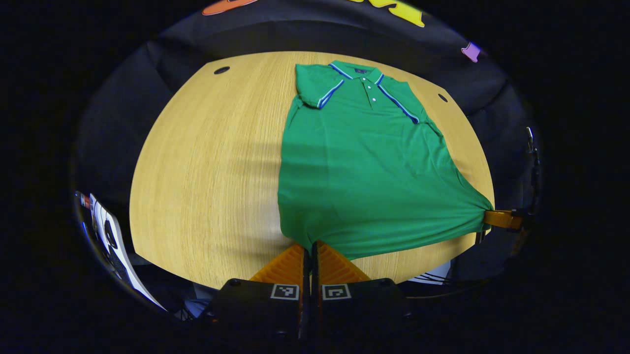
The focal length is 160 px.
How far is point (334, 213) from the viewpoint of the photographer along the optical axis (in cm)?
22.5

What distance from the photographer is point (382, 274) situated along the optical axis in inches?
8.08

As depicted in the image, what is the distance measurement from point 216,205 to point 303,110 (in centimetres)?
26.2

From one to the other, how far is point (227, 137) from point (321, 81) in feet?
0.910

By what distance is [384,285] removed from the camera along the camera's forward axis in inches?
2.47

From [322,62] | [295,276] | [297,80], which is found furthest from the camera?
[322,62]

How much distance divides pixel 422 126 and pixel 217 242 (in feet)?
1.701

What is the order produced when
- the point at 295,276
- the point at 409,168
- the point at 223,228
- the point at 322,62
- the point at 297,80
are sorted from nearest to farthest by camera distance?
the point at 295,276
the point at 223,228
the point at 409,168
the point at 297,80
the point at 322,62

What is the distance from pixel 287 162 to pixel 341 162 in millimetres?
88

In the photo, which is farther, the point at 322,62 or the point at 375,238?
the point at 322,62

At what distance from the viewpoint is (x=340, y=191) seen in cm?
24.0

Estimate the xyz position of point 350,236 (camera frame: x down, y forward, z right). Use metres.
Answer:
(0.092, 0.212, 0.054)

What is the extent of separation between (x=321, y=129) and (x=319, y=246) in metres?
0.230

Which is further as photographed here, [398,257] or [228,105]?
[228,105]

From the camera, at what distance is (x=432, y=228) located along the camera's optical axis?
21.8 cm

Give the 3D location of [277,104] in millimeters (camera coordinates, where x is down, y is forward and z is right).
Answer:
(-187, 297, -78)

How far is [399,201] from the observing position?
23.8 cm

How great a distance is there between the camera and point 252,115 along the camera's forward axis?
0.925ft

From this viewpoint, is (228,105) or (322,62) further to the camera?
(322,62)

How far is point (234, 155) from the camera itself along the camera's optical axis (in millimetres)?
247

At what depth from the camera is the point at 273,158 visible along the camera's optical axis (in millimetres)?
252

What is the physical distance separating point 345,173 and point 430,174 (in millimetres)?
196

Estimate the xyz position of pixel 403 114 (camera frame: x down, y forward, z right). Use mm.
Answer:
(-192, 318, 229)
